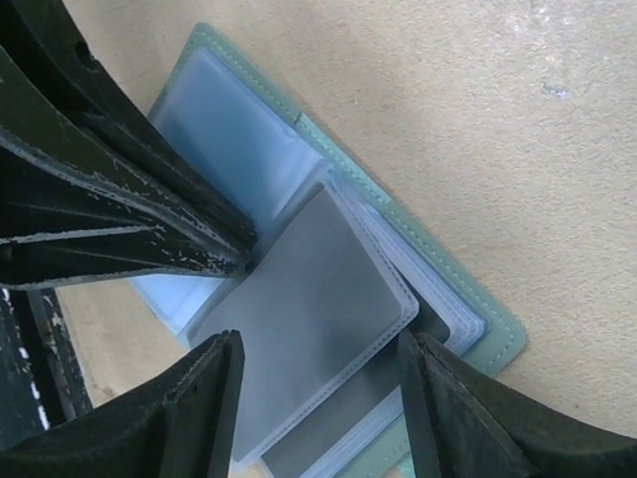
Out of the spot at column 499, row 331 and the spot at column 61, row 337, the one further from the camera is the spot at column 61, row 337.
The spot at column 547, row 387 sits one hundred fifty-five millimetres from the camera.
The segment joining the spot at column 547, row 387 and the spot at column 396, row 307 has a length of forty-eight millimetres.
